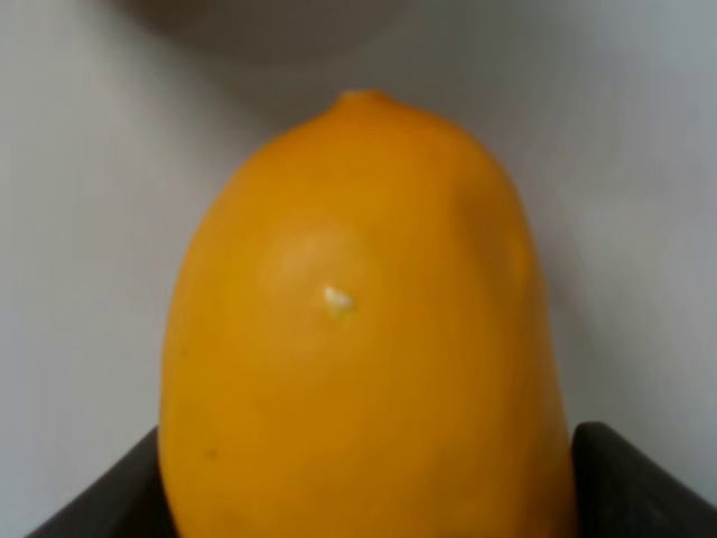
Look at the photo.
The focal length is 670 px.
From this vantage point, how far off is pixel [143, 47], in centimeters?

Approximately 14.1 centimeters.

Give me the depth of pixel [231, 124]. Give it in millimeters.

I'd say 145 millimeters.

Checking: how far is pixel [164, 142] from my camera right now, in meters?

0.147 meters, roughly.

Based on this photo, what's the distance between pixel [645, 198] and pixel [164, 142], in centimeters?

Roughly 10.5 centimeters.

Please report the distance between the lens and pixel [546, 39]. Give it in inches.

Roughly 5.4 inches from the viewpoint.

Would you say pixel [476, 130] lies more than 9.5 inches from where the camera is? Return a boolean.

False

